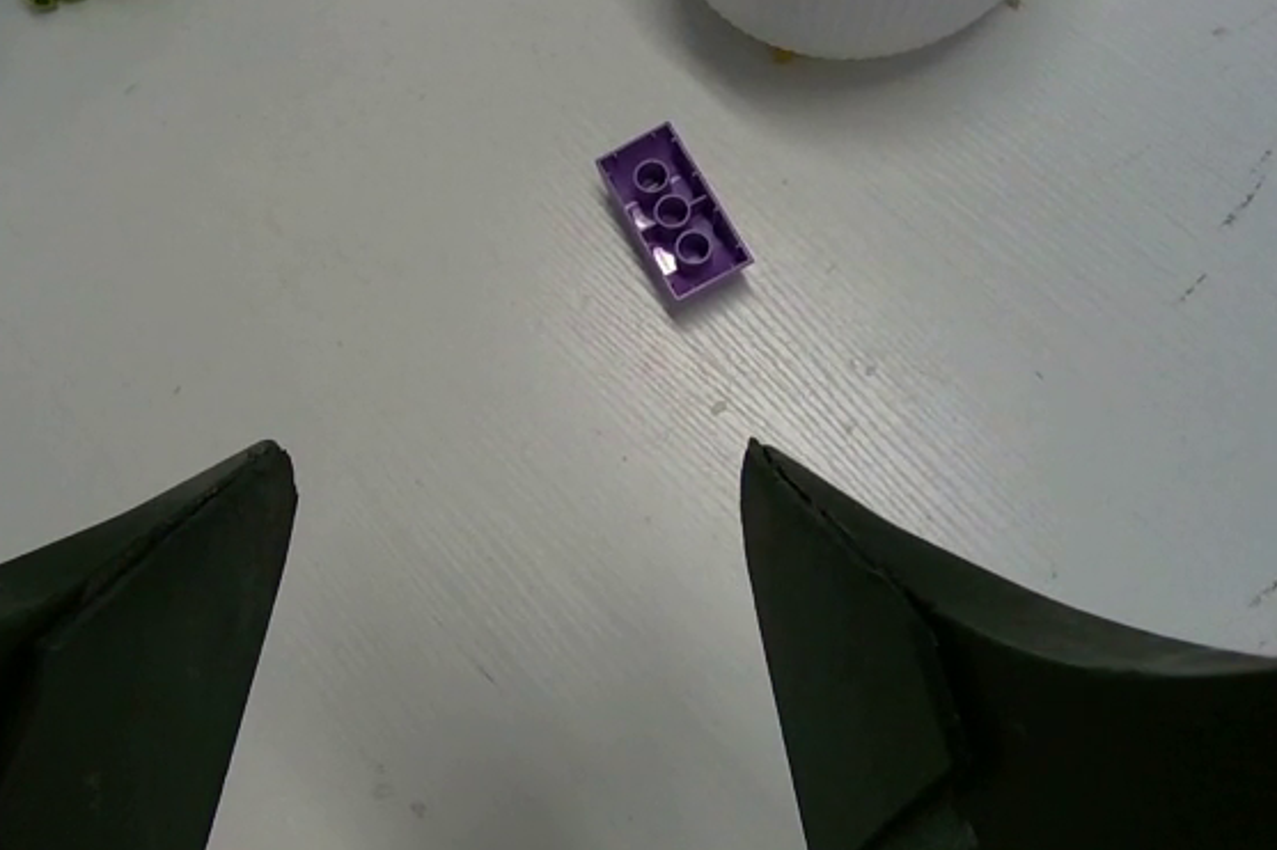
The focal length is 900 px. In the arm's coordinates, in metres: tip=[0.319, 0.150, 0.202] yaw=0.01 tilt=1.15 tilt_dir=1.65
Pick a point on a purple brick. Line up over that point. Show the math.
Purple brick: pixel (677, 225)
Where the gripper would land: (611, 542)
Gap right in the picture ≈ 0.027 m
Gap up in the picture ≈ 0.112 m
Picture right, in the arm's axes = (cos(yaw), sin(yaw)) = (cos(0.01), sin(0.01)) = (1.000, 0.010)
Picture up, in the arm's axes = (-sin(yaw), cos(yaw)) = (-0.010, 1.000)
Move = gap right · picture right + gap up · picture up = 0.027 · (1.000, 0.010) + 0.112 · (-0.010, 1.000) = (0.026, 0.112) m
New position = tip + move = (0.319, 0.150) + (0.026, 0.112) = (0.345, 0.262) m
Length of the move = √(0.026² + 0.112²) = 0.115 m
Already lined up (within 0.02 m)? 0.115 ≥ 0.02, so no
